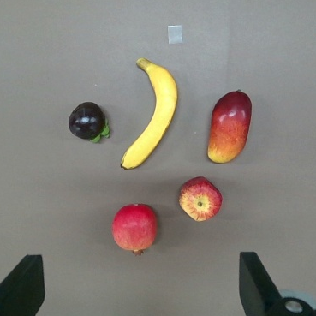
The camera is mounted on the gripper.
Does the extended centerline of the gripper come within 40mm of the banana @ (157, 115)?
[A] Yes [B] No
[B]
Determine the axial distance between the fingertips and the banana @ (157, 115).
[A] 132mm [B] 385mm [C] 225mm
[B]
